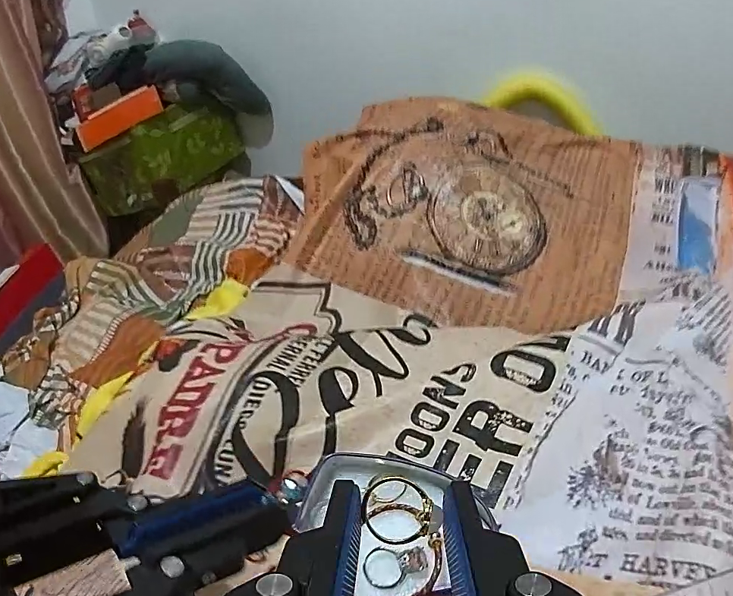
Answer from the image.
Let me know the depth of the surface at column 8, row 207.
[A] 116.9 inches
[B] 77.7 inches
[C] 51.7 inches
[D] 34.3 inches
Answer: C
Tell me the distance from the viewpoint to the surface at column 273, row 590.
[A] 2.7 inches
[B] 1.2 inches
Answer: A
how far between the surface at column 554, row 169 and the surface at column 8, row 207
[A] 67.5 inches
[B] 103.6 inches
Answer: A
how far away is the surface at column 130, row 234 from the camera in this shot
[A] 101.8 inches
[B] 39.1 inches
[C] 63.1 inches
[D] 24.2 inches
Answer: C
What's the straight distance from the surface at column 140, row 256 over to the surface at column 273, row 590?
[A] 41.4 inches
[B] 64.7 inches
Answer: A
Compute the norm of the vector from the surface at column 130, row 234 to the surface at column 615, row 116.
[A] 64.6 inches
[B] 126.8 inches
Answer: A
